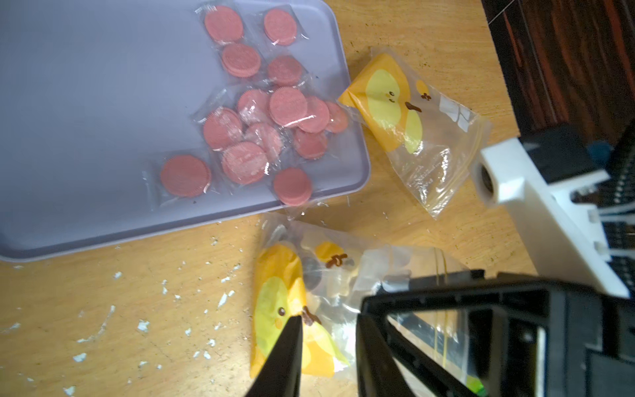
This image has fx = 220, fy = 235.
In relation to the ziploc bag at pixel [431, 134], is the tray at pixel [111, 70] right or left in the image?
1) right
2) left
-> 2) left
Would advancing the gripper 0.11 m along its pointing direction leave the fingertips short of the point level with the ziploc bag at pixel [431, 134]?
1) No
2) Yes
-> 2) Yes
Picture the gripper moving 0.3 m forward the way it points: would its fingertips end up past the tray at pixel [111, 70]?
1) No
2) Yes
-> 2) Yes
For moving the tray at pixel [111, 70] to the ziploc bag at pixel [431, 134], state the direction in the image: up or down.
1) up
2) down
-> 2) down
